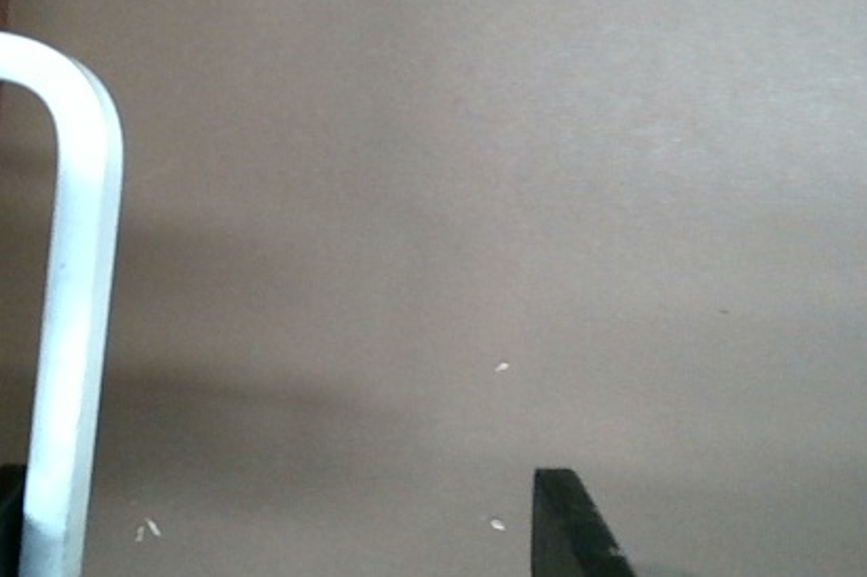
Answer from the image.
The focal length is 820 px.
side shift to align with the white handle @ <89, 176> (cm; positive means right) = -2.8
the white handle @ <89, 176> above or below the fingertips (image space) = above
